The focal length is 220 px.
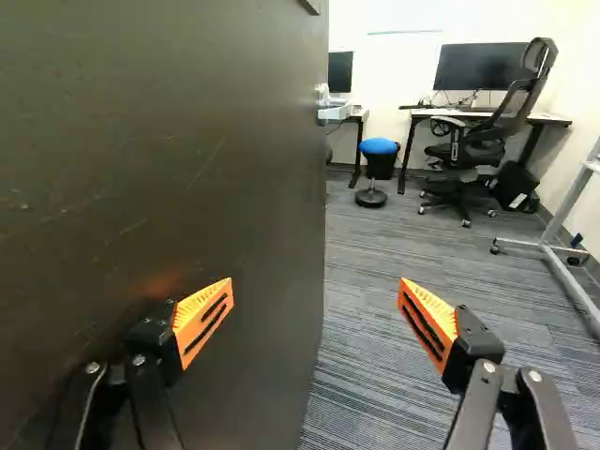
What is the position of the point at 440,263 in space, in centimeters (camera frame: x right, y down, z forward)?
(89.0, 19.8, 150.2)

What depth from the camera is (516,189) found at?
6.696 feet

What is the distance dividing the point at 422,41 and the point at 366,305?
2570 mm

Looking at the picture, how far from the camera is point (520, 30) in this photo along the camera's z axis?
1904 mm

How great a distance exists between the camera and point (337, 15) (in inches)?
88.56

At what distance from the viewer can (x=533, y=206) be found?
77.80 inches

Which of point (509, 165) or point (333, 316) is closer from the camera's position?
point (333, 316)

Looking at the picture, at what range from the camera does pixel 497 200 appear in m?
2.24

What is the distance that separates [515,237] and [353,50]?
2377 millimetres

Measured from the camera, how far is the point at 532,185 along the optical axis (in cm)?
193.1

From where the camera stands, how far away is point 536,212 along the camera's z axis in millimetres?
1985

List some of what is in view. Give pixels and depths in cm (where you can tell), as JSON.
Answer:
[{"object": "dark door", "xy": [188, 151]}, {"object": "office chair", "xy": [483, 131], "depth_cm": 152.9}, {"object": "metal handle", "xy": [330, 112]}, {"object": "blue stool", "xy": [380, 146], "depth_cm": 183.5}]

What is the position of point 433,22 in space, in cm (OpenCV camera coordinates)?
(117.8, -200.4, 205.1)

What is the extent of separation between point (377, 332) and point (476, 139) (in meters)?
1.53

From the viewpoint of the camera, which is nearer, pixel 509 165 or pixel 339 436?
pixel 339 436

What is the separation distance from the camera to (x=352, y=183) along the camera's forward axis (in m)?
2.62

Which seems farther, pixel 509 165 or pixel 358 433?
pixel 509 165

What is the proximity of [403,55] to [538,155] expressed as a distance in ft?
5.36
